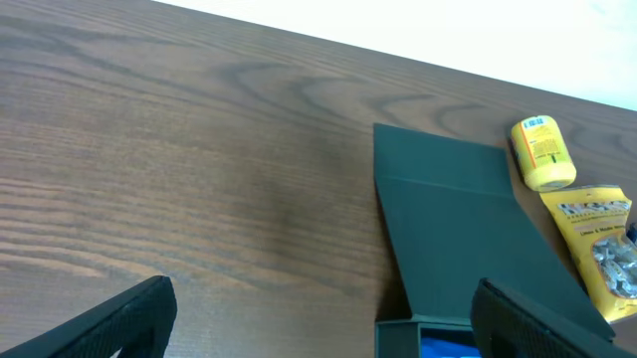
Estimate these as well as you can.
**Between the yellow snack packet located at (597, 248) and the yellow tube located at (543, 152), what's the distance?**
132mm

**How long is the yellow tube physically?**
103mm

